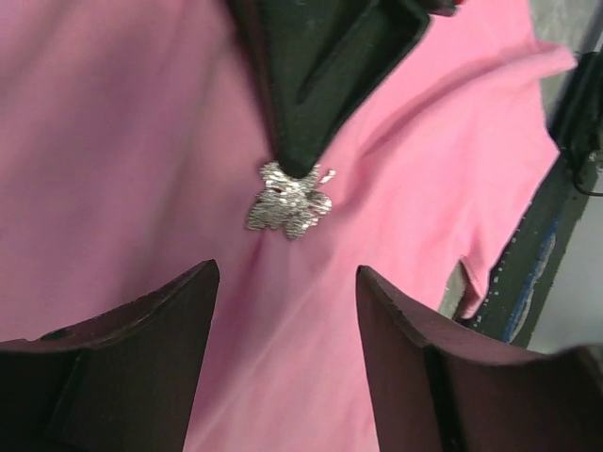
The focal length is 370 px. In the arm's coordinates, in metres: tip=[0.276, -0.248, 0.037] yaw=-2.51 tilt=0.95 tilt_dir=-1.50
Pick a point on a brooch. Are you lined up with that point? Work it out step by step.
Brooch: at (292, 202)
Going straight down, the gripper lands at: (263, 264)
Error right in the picture ≈ 0.017 m
Error up in the picture ≈ 0.027 m
Picture right, in the arm's axes = (cos(yaw), sin(yaw)) = (cos(-2.51), sin(-2.51)) = (-0.807, -0.590)
Picture up, in the arm's axes = (-sin(yaw), cos(yaw)) = (0.590, -0.807)
Move = error right × picture right + error up × picture up = 0.017 × (-0.807, -0.590) + 0.027 × (0.590, -0.807) = (0.002, -0.032) m
Target = tip + move = (0.276, -0.248) + (0.002, -0.032) = (0.278, -0.280) m
Length of the move = √(0.002² + (-0.032)²) = 0.032 m
Lined up (within 0.02 m)? 0.032 ≥ 0.02, so no
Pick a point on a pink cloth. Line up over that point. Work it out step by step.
Pink cloth: at (135, 146)
Going straight down, the gripper lands at: (263, 264)
Error right in the picture ≈ -0.051 m
Error up in the picture ≈ 0.049 m
Picture right, in the arm's axes = (cos(yaw), sin(yaw)) = (cos(-2.51), sin(-2.51)) = (-0.807, -0.590)
Picture up, in the arm's axes = (-sin(yaw), cos(yaw)) = (0.590, -0.807)
Move = error right × picture right + error up × picture up = -0.051 × (-0.807, -0.590) + 0.049 × (0.590, -0.807) = (0.070, -0.009) m
Target = tip + move = (0.276, -0.248) + (0.070, -0.009) = (0.346, -0.257) m
Length of the move = √(0.070² + (-0.009)²) = 0.071 m
Lined up before the move (within 0.02 m)? 0.071 ≥ 0.02, so no
